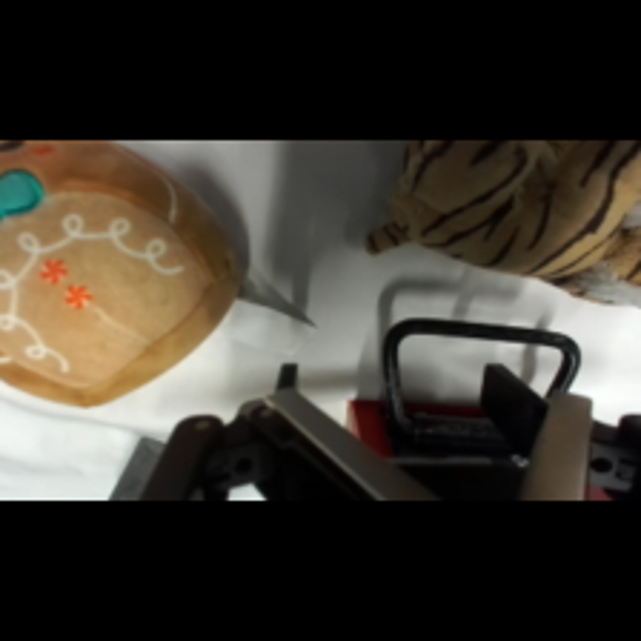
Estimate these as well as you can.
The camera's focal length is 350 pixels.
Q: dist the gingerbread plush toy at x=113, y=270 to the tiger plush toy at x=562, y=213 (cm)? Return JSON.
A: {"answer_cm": 14.7}
